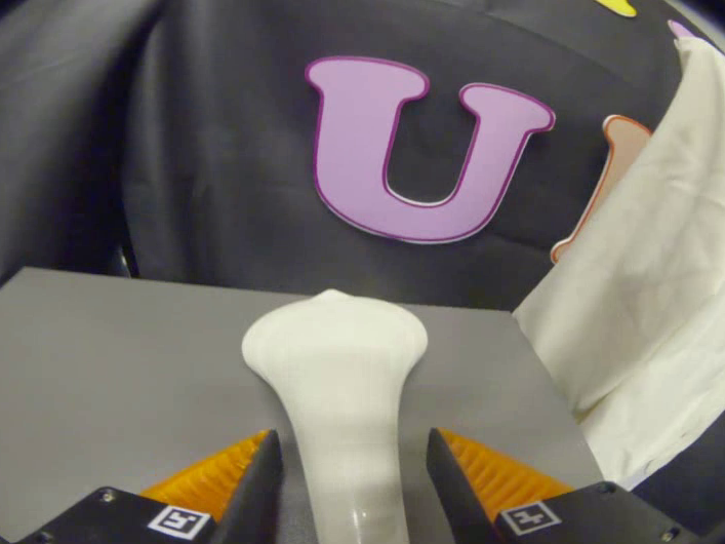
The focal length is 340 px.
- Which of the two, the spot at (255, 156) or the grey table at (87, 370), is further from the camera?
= spot at (255, 156)
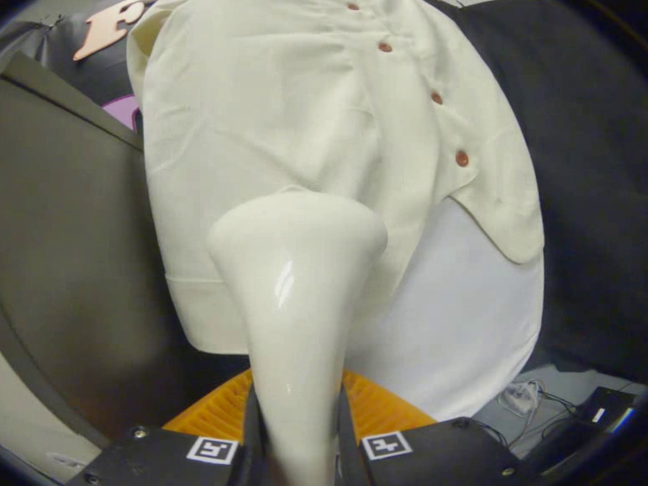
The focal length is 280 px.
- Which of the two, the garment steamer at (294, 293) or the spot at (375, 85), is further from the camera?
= spot at (375, 85)
